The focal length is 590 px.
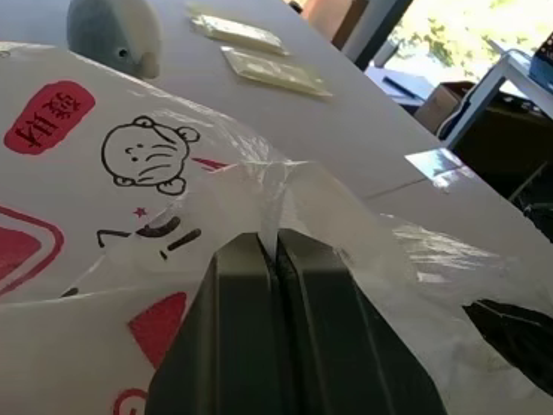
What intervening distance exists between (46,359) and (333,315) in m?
0.05

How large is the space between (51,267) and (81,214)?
0.02 m

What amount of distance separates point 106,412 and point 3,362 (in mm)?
19

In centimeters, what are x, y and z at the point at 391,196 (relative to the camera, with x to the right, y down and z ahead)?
(10.7, -1.0, 57.3)

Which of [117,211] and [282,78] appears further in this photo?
[282,78]

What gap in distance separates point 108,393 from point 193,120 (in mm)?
84

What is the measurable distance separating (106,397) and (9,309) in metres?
0.02

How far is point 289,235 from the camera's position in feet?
0.32

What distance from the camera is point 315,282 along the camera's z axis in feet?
0.26

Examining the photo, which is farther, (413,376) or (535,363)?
(535,363)

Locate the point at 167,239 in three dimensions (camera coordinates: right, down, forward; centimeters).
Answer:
(-2.1, 0.6, 11.2)

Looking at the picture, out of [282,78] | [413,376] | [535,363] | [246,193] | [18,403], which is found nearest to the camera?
[413,376]

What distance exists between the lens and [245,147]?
154mm

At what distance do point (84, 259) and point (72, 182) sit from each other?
2.4 cm

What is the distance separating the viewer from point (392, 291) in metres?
0.12

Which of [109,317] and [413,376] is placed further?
[109,317]

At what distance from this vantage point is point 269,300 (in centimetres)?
7.6

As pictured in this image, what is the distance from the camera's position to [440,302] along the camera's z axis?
5.36 inches

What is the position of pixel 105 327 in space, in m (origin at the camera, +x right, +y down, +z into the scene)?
(-0.030, 0.021, 0.100)

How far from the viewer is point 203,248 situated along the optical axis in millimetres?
110

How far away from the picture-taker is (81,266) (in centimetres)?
12.1

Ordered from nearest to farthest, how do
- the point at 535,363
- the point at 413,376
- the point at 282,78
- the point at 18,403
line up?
the point at 413,376, the point at 18,403, the point at 535,363, the point at 282,78

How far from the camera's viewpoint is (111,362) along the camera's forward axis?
0.320 feet
